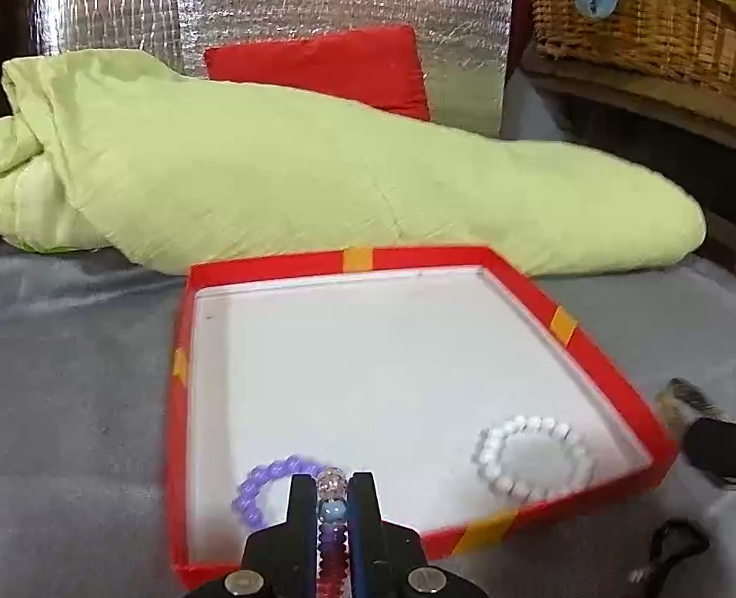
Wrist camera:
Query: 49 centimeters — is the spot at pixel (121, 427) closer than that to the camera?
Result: Yes
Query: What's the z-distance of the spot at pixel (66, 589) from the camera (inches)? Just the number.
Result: 6.3
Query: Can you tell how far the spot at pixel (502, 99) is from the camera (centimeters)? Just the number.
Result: 97.8
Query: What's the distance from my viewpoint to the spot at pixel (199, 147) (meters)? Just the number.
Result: 0.365
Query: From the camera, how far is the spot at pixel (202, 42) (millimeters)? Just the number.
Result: 819
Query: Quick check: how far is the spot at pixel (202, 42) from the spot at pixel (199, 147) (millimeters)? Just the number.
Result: 623
